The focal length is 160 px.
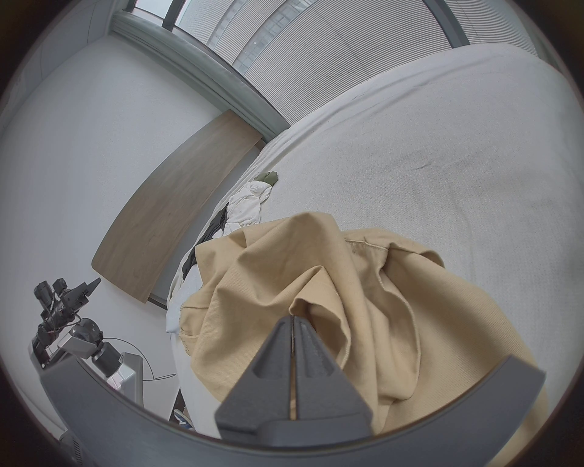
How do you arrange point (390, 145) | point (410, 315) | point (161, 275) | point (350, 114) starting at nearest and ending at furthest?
point (410, 315) → point (390, 145) → point (350, 114) → point (161, 275)

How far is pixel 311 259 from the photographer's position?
0.106 metres

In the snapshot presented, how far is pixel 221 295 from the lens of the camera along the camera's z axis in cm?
8.5

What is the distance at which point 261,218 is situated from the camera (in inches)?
14.48

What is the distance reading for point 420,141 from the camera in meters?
0.151

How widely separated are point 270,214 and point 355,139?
0.236 m

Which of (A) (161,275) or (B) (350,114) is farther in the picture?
(A) (161,275)

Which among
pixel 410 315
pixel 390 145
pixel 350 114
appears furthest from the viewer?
pixel 350 114

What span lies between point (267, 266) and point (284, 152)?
568 mm

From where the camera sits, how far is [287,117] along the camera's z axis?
3.698 feet

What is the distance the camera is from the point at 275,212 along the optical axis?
1.092 ft

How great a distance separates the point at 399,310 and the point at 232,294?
97mm

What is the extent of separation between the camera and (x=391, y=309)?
0.077 metres

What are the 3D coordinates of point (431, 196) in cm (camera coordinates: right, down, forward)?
(13.0, -3.5, 11.4)

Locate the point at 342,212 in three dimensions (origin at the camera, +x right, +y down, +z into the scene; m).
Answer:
(0.064, -0.026, 0.189)

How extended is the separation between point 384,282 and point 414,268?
0.062ft

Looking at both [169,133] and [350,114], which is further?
[169,133]

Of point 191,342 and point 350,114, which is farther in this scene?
point 350,114

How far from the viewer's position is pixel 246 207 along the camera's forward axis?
0.395 meters

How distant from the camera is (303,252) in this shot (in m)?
0.107

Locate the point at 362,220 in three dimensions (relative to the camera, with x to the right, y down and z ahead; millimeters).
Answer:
(76, -14, 161)

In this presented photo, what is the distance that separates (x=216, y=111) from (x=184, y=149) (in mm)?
563

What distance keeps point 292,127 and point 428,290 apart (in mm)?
1261
